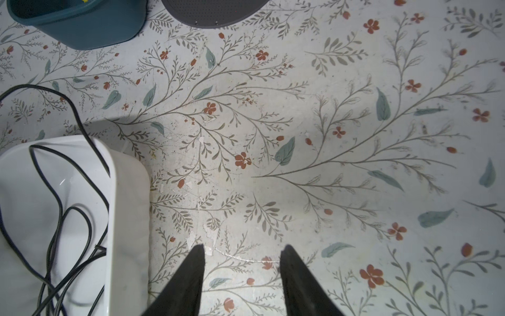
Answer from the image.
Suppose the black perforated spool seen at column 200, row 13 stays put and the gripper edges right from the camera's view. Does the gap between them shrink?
no
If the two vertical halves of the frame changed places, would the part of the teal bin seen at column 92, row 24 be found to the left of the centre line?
no
